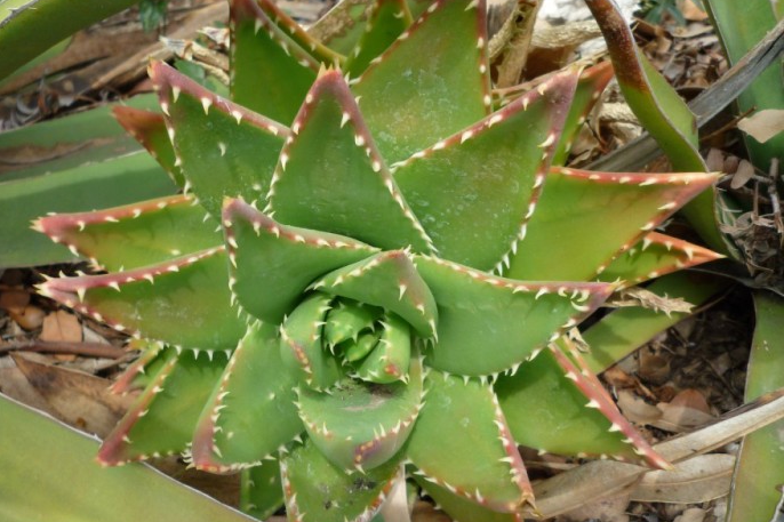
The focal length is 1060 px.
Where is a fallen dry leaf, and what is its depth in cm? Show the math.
Location: (688, 481)
Opposite edges: (631, 495), (732, 471)
Size in pixels = sqrt((732 - 631)**2 + (495 - 471)**2) = 104 px
Physical size ~ 4.3 cm
Depth = focal length * physical size / size in pixels = 1060 * 4.3 / 104 = 43.8 cm
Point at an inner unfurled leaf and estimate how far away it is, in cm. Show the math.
Location: (488, 177)
Opposite edges: (433, 241), (573, 72)
Size in pixels = sqrt((573 - 433)**2 + (241 - 72)**2) = 219 px
Physical size ~ 7.3 cm
Depth = focal length * physical size / size in pixels = 1060 * 7.3 / 219 = 35.3 cm
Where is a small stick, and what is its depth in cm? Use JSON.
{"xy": [53, 348], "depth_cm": 50.6}
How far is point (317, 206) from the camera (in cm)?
35.8
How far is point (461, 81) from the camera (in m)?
0.38
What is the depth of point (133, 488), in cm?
41.2
